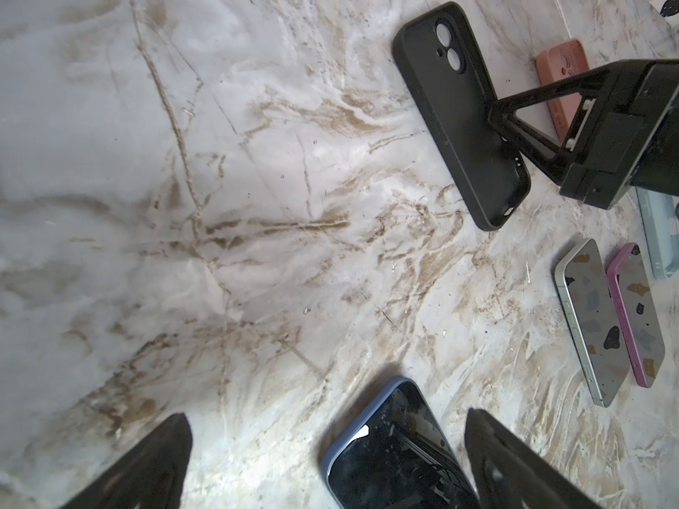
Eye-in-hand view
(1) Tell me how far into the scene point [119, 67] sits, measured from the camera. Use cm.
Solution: approximately 12.4 centimeters
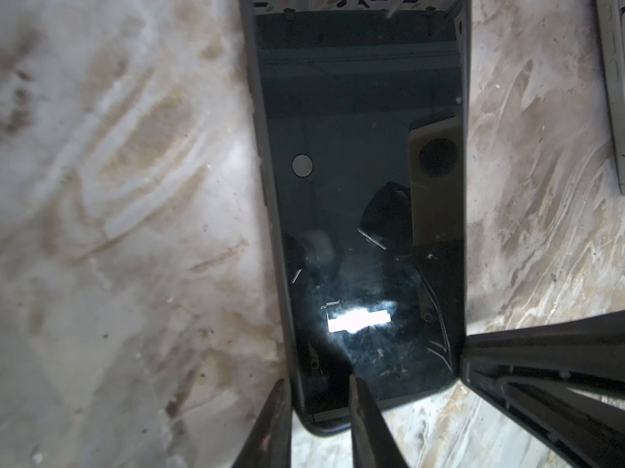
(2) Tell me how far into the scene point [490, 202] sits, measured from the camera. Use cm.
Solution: approximately 12.6 centimeters
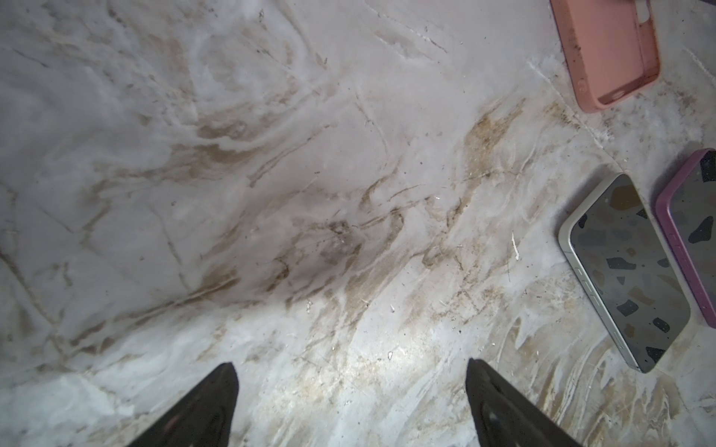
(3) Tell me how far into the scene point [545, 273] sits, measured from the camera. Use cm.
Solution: approximately 18.3 centimeters
